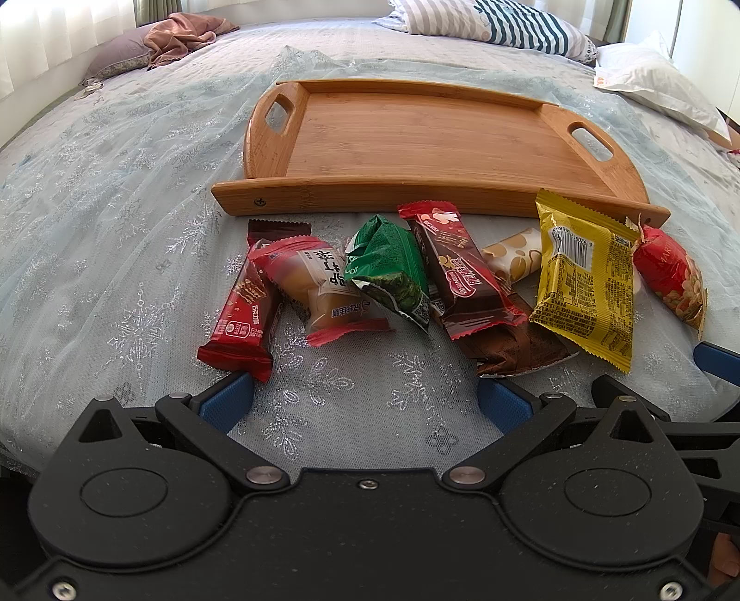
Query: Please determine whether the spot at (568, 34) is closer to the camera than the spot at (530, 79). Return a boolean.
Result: False
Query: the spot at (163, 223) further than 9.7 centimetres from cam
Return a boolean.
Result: True
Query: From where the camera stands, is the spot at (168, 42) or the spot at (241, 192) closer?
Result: The spot at (241, 192).
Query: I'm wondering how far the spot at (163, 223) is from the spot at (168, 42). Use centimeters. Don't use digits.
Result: One hundred two centimetres.
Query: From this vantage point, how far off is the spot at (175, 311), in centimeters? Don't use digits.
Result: Sixteen centimetres.
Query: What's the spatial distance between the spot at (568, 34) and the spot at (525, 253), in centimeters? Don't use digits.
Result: One hundred forty-nine centimetres.
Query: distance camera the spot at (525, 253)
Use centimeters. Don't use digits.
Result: Eighteen centimetres.
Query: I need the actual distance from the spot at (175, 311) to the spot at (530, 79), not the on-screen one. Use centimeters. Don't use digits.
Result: Sixty centimetres.
